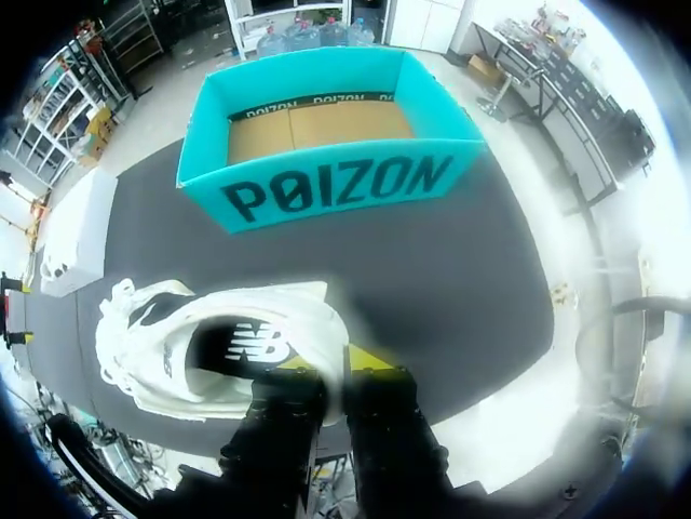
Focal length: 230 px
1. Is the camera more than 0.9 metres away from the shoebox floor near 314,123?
no
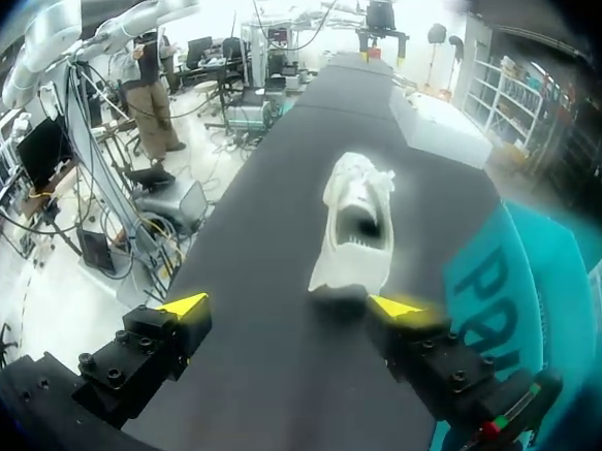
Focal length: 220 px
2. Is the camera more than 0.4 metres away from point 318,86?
yes
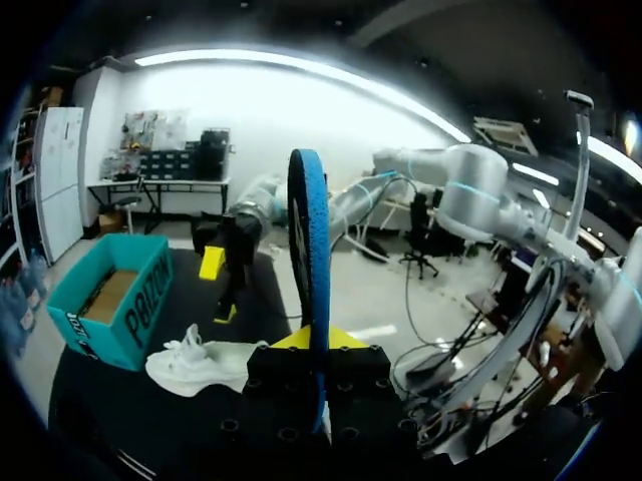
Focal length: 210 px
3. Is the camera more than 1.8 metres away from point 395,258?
yes
